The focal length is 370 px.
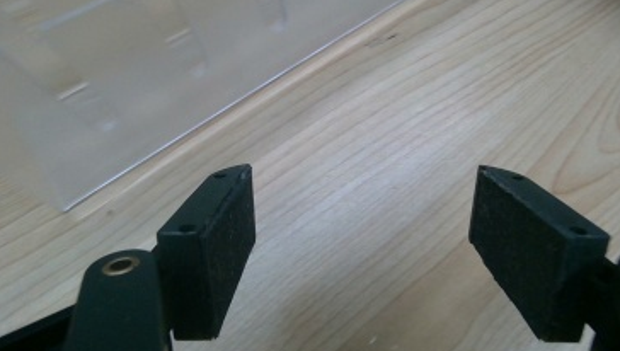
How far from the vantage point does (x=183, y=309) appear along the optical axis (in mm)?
74

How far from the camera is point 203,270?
0.238 feet

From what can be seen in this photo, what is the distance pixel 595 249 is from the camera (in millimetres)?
66

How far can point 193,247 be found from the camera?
0.071 meters

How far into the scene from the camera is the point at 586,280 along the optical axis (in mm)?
68

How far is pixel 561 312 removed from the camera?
0.229 ft

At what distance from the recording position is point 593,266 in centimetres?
6.7
